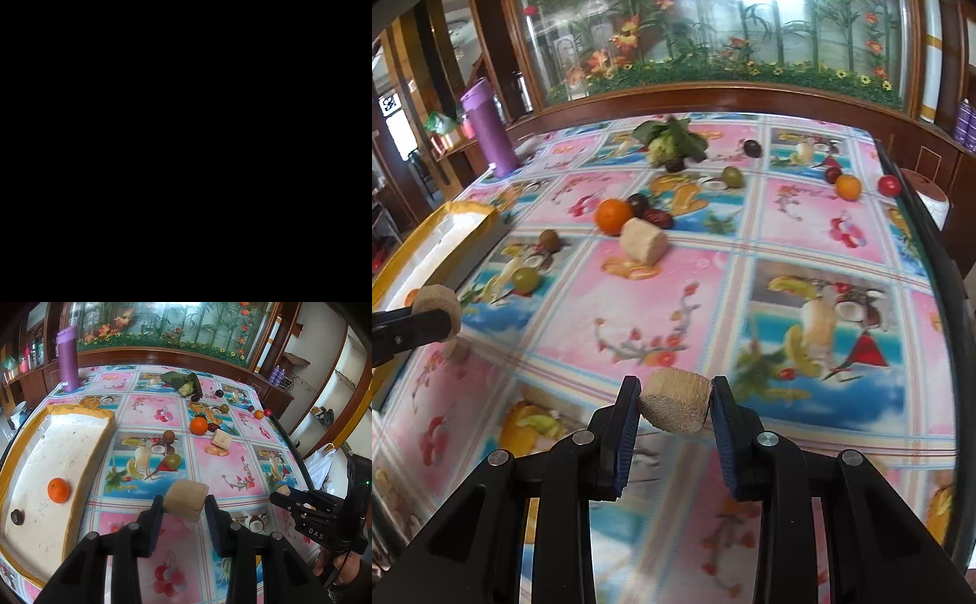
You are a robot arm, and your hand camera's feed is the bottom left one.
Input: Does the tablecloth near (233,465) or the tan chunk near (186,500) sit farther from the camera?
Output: tablecloth
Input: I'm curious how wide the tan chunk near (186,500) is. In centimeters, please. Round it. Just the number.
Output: 3
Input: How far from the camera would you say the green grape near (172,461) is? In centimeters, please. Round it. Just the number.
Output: 21
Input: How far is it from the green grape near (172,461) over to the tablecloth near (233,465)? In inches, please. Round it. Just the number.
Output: 5
